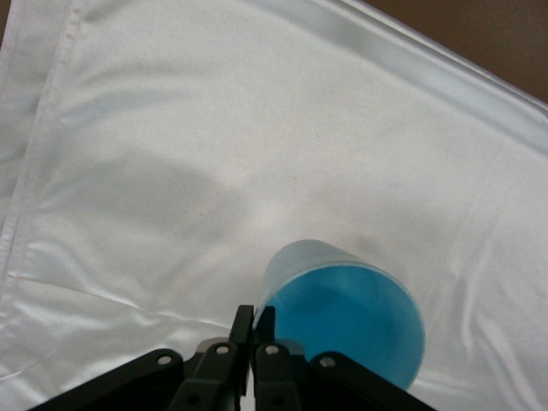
Tell me the distance from the viewpoint to point (57, 132).
Answer:
302 mm
From where this photo was taken, how far away is point (529, 77)?
Answer:
340 mm
Check which of point (257, 257) and point (141, 80) is farther from the camera.
Answer:
Point (257, 257)
please estimate depth for point (229, 25)
Answer:
298 mm
Say which is more distant from the camera: point (94, 322) or point (210, 372).
Answer:
Point (94, 322)
How far off is point (94, 322) from point (210, 372)?
Answer:
308 mm
